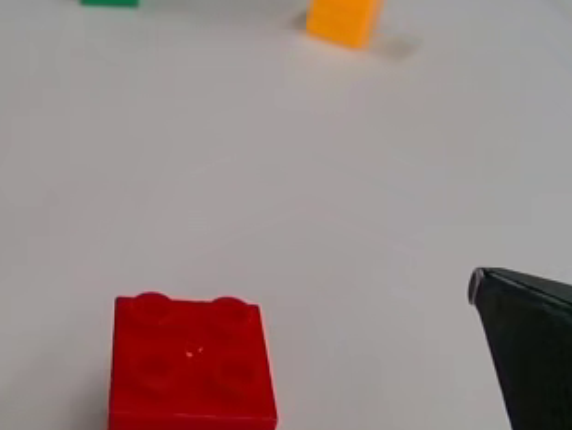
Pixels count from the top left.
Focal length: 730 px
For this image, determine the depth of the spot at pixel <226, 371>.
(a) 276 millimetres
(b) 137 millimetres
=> b
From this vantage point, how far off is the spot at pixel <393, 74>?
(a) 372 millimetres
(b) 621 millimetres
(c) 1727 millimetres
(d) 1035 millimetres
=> a
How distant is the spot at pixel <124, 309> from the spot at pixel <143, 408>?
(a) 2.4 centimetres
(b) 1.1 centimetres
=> a
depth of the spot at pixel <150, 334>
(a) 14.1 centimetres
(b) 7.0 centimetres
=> a
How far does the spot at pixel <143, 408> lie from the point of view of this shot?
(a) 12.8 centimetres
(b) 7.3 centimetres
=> a
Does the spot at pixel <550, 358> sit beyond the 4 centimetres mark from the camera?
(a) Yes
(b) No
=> a
